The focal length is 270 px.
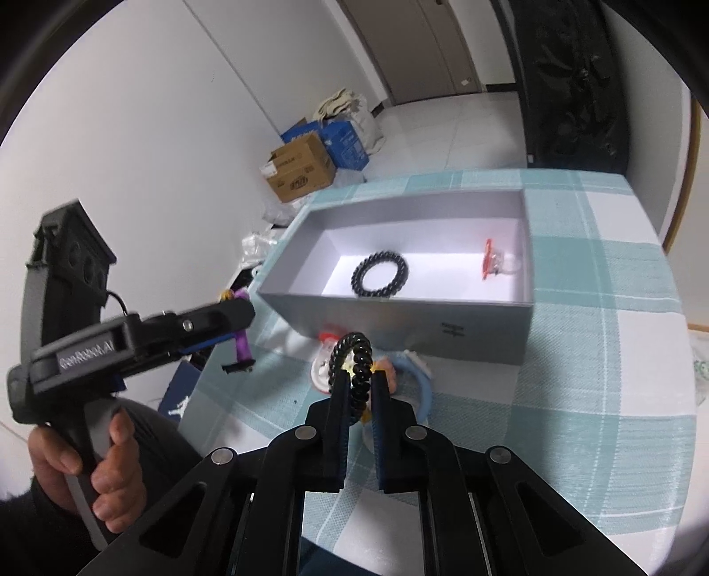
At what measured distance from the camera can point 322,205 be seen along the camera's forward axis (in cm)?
36.6

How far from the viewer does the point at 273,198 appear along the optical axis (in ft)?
3.913

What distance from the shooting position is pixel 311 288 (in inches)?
9.67

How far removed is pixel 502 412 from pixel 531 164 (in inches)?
42.20

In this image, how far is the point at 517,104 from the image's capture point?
1.259m

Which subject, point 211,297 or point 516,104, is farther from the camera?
point 516,104

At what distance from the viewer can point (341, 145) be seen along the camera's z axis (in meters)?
1.167

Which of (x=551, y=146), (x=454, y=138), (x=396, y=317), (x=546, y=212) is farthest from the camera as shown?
(x=454, y=138)

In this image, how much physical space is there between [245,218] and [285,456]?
121.1 centimetres

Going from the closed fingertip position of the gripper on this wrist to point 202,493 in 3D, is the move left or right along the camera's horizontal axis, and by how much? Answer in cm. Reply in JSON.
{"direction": "left", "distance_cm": 4.1}

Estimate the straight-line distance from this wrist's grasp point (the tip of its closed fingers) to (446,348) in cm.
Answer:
6.0

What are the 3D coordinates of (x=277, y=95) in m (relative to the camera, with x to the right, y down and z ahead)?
(-0.446, -1.135, 1.083)

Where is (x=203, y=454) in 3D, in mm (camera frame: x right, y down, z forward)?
(-148, 139, 199)

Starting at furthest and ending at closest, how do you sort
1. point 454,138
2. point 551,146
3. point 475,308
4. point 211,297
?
point 454,138 > point 211,297 > point 551,146 > point 475,308

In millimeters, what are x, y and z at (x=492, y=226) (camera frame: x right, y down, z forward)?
(97, -60, 180)

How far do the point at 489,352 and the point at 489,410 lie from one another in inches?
1.34

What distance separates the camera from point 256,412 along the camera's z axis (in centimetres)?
20.6

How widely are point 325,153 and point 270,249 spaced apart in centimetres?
50.2

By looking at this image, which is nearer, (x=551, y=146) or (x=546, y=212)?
(x=546, y=212)

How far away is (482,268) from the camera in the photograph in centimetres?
19.6

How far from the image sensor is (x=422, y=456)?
68mm

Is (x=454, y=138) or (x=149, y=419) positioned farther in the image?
(x=454, y=138)

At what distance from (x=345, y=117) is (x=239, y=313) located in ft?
4.787

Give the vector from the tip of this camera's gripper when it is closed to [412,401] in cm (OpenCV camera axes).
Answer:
(3.2, 2.3, 3.5)

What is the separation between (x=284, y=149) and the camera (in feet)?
3.423

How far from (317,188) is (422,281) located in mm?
1039

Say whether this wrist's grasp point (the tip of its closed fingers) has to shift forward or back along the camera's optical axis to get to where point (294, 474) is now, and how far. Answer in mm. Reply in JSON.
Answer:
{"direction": "back", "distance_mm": 70}
